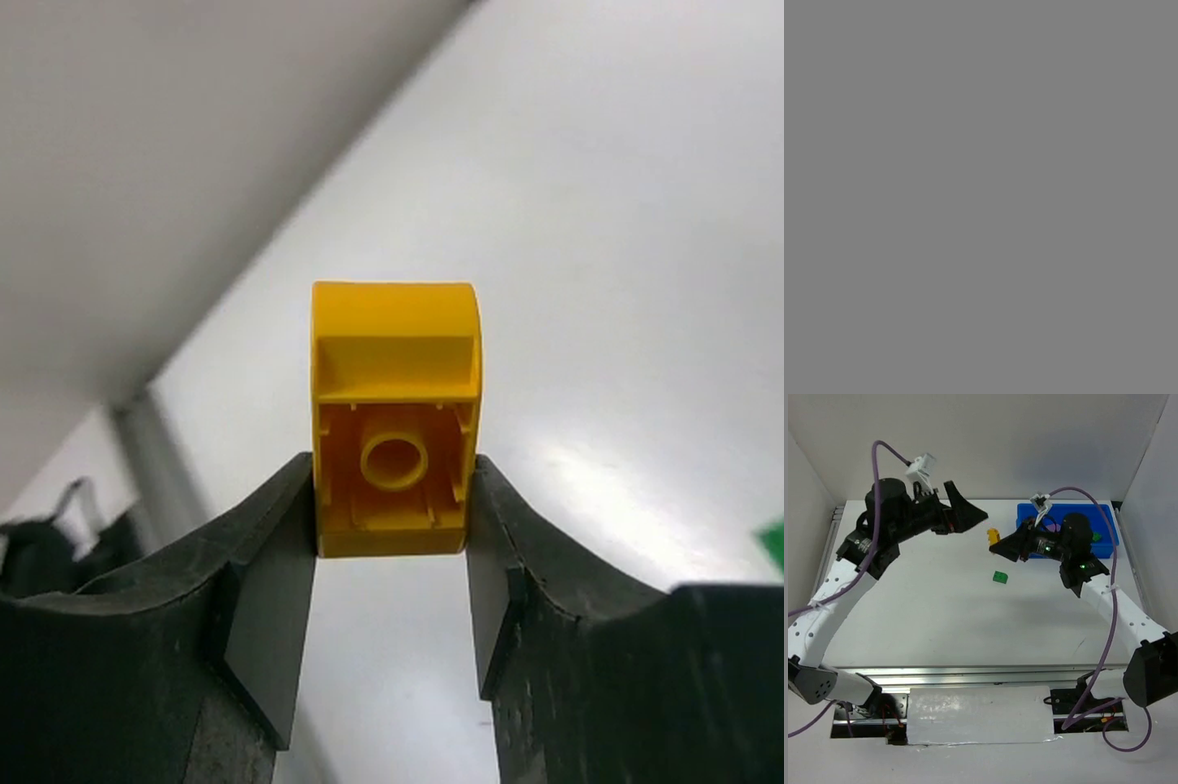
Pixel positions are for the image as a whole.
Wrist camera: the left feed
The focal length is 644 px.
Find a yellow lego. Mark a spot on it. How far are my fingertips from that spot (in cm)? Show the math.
Where the fingertips would meet: pixel (392, 470), depth: about 14.9 cm
Yellow lego: pixel (395, 417), depth: about 12.9 cm
Forward = object depth - fingertip depth = 12.9 - 14.9 = -2.0 cm
Right of the fingertips: about 0.1 cm
Down from the fingertips: about -1.3 cm
Distance = sqrt(forward^2 + right^2 + down^2) = sqrt((-2.0)^2 + 0.1^2 + (-1.3)^2) = 2.4 cm
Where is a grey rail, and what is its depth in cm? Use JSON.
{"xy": [168, 474], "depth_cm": 68.6}
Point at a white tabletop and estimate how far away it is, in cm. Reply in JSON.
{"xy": [665, 245], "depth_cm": 46.6}
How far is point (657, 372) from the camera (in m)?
0.43
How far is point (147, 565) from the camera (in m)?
0.08
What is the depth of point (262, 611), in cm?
9.0
